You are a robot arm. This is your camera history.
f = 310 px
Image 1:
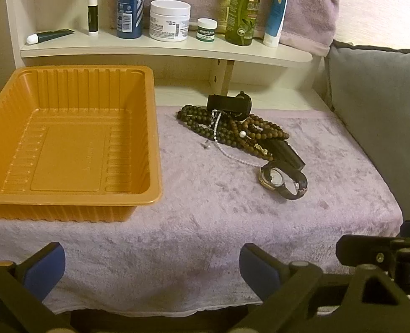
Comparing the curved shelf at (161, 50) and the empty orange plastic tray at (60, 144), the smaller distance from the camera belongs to the empty orange plastic tray.
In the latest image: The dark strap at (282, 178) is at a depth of 41.7 cm.
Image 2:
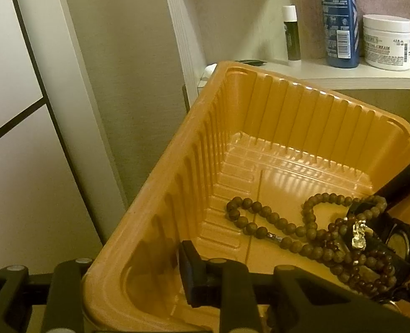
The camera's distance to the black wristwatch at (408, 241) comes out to 17.8 cm.
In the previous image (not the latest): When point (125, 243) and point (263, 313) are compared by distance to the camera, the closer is point (263, 313).
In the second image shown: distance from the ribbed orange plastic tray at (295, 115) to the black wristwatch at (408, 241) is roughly 16.6 cm
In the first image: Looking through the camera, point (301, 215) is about 37.7 cm away.
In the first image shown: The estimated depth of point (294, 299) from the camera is 7.5 cm.
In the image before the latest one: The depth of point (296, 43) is 55.3 cm.
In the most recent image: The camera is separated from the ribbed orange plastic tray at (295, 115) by 30.1 cm.
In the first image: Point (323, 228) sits 37.6 cm from the camera.
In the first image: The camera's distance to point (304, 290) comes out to 7.9 cm.
